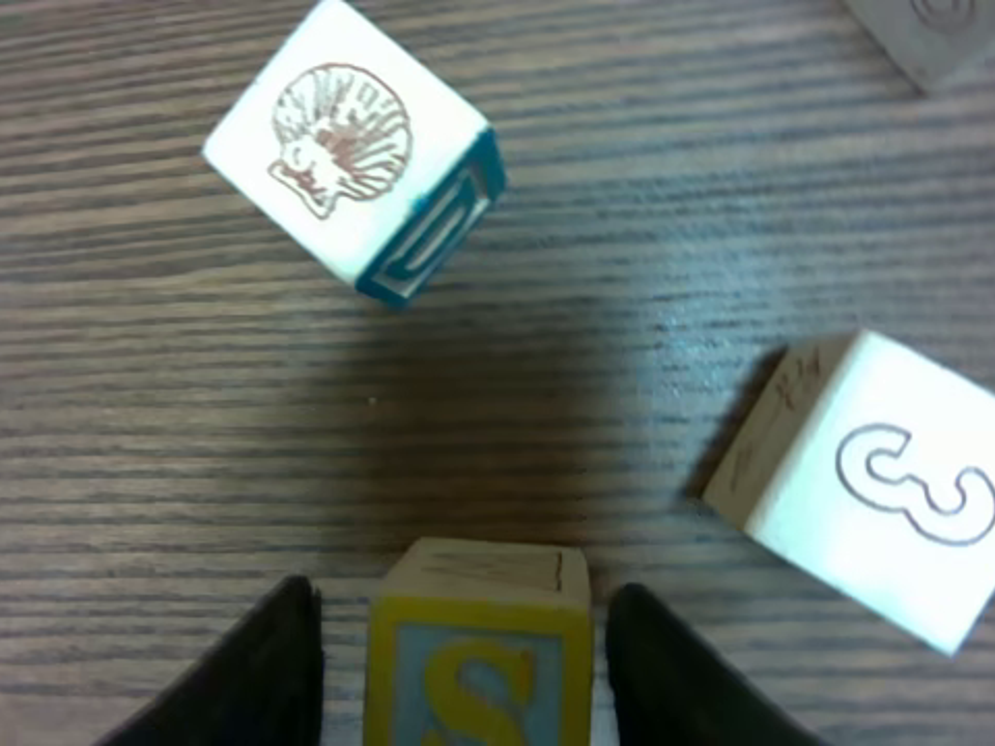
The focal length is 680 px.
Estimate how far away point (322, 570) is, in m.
0.125
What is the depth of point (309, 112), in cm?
9.5
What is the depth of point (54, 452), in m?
0.132
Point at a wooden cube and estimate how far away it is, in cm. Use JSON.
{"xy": [479, 639], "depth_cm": 8.3}
